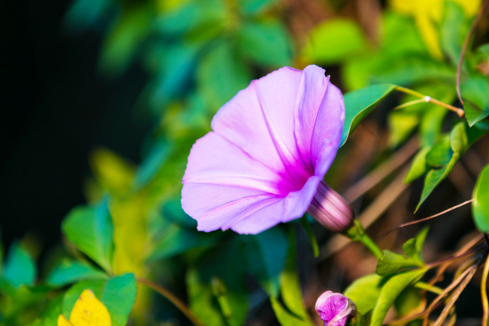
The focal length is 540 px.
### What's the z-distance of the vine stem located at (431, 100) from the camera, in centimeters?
21 centimeters

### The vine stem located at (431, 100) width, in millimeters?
2 millimeters

